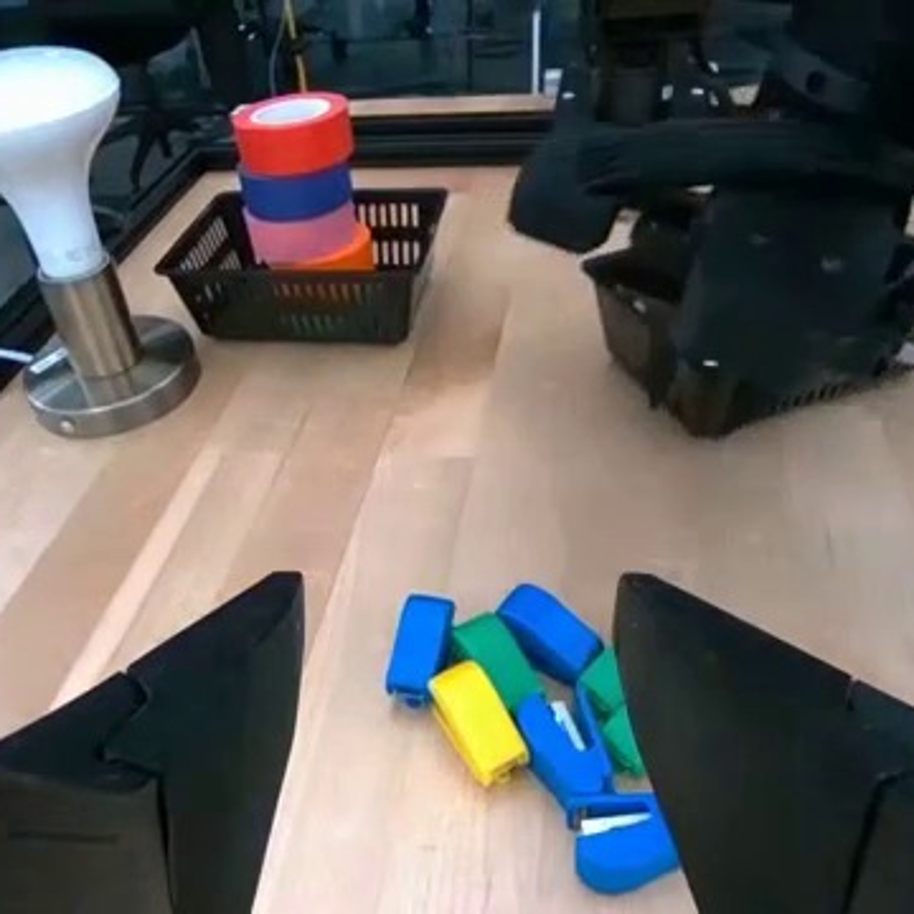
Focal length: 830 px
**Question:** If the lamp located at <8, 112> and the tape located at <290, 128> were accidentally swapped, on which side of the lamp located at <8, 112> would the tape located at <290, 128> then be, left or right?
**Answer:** left

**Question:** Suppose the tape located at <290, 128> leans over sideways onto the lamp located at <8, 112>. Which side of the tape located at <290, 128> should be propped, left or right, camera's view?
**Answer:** left

